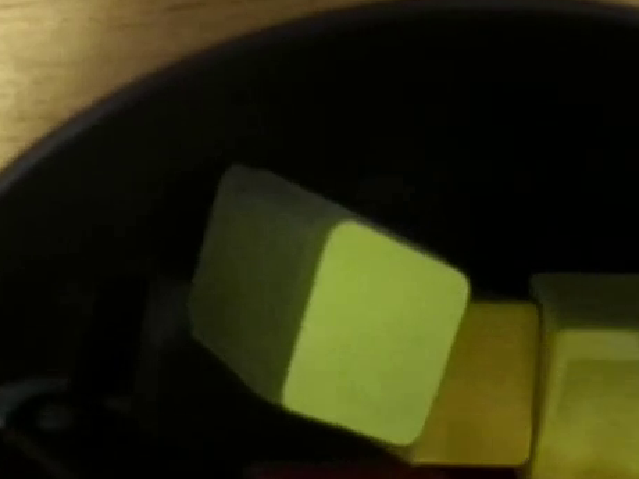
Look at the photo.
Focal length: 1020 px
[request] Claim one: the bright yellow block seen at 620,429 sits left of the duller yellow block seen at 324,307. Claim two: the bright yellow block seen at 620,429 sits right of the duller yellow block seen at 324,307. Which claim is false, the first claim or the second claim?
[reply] the first claim
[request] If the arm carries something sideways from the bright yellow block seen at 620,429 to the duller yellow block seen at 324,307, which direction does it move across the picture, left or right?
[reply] left
